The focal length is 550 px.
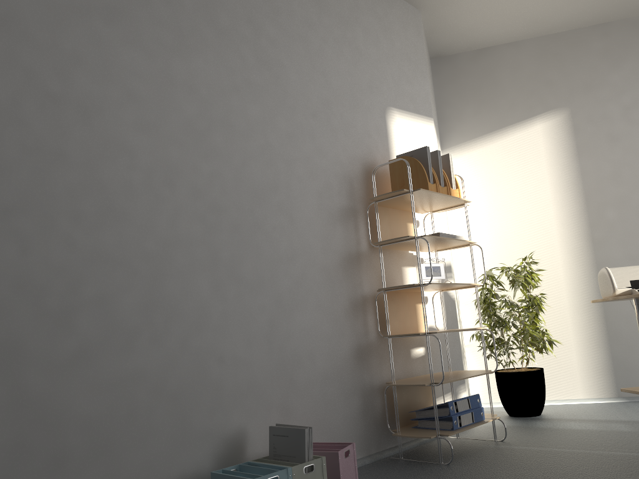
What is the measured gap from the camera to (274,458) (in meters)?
2.23

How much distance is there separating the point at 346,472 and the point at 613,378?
9.23 feet

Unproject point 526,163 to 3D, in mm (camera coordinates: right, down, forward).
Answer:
(1701, -623, 4551)

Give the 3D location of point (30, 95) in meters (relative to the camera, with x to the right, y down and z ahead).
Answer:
(-1.00, -0.50, 1.92)

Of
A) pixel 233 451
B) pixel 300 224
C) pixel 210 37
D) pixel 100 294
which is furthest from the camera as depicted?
pixel 300 224

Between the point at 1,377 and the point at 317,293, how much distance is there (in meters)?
1.47

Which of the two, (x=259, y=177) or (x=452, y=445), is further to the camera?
(x=452, y=445)

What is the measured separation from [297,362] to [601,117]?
3363 millimetres

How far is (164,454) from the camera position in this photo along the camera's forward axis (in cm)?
205

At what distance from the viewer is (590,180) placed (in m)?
4.39

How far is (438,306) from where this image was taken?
142 inches

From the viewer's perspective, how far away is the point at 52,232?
1.89 meters

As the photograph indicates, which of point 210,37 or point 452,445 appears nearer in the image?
point 210,37

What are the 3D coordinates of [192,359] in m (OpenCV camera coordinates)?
(-0.51, 0.48, 2.21)

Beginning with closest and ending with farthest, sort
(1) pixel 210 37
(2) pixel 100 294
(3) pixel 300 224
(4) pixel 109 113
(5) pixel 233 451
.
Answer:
(2) pixel 100 294, (4) pixel 109 113, (5) pixel 233 451, (1) pixel 210 37, (3) pixel 300 224

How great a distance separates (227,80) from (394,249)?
142 cm

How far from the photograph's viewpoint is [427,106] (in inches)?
157

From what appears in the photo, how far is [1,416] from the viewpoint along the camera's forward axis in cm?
169

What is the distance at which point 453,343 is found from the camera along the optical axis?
3675 millimetres

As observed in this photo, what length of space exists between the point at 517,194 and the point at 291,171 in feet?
8.08

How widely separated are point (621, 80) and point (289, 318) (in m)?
3.54

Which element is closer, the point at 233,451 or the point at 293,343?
the point at 233,451

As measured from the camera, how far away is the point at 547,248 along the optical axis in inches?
174
